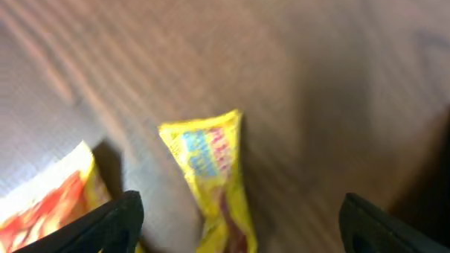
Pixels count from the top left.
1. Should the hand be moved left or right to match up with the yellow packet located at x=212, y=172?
left
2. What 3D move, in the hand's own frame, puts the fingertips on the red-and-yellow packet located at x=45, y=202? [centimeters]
left: 9.9 centimeters, then down: 2.0 centimeters, then forward: 2.1 centimeters
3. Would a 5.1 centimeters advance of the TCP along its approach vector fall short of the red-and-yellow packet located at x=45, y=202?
no
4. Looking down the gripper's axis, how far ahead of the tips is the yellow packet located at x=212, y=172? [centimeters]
4.0 centimeters
